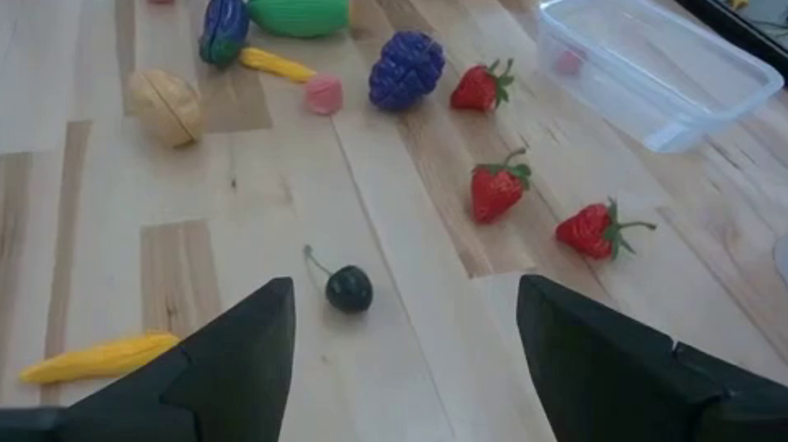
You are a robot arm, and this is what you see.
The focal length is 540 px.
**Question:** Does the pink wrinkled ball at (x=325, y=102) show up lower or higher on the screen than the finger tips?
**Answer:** Higher.

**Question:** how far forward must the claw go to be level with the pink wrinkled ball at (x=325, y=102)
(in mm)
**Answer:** 291 mm.

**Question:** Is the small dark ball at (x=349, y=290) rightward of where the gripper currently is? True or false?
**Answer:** False.

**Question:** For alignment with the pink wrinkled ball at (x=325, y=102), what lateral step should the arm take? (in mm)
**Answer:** Left: 34 mm.

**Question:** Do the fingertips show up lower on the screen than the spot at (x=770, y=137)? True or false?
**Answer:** True.

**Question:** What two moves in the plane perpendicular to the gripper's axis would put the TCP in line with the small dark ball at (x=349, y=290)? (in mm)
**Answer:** Left: 15 mm / down: 80 mm.

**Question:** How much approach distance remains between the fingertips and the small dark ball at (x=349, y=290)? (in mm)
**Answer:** 143 mm.

